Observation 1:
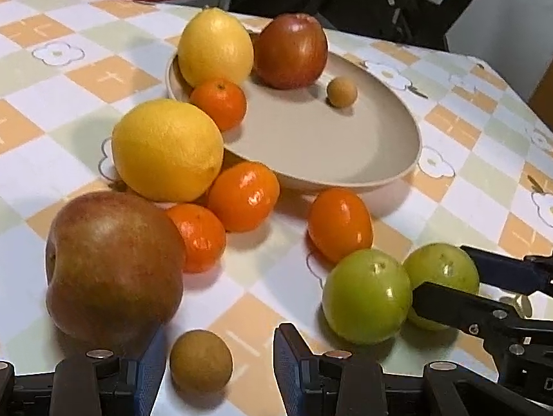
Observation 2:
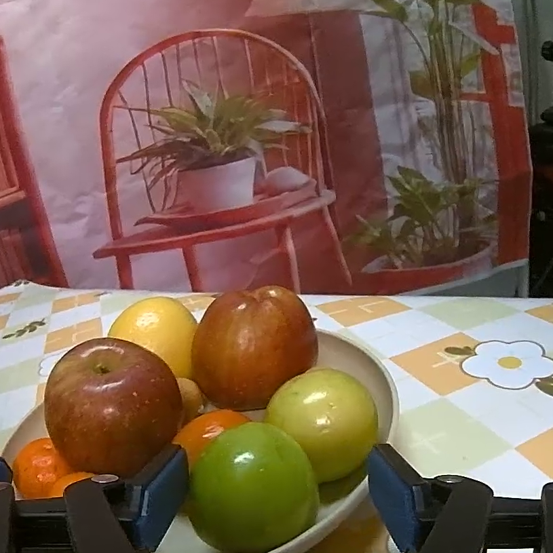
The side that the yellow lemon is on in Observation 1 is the left.
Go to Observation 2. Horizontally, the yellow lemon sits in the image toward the left.
